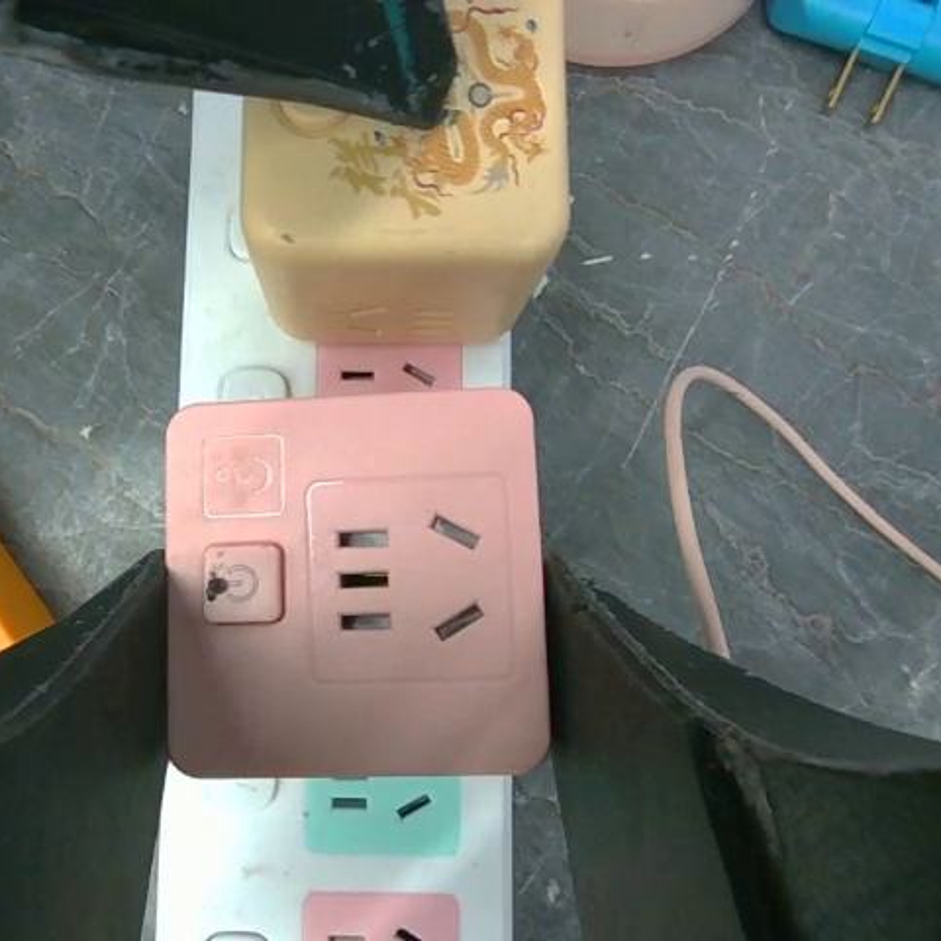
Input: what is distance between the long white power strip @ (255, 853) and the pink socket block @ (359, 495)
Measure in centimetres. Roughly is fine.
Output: About 10 cm
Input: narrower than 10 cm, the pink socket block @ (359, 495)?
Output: Yes
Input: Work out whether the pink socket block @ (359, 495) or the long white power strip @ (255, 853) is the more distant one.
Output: The long white power strip
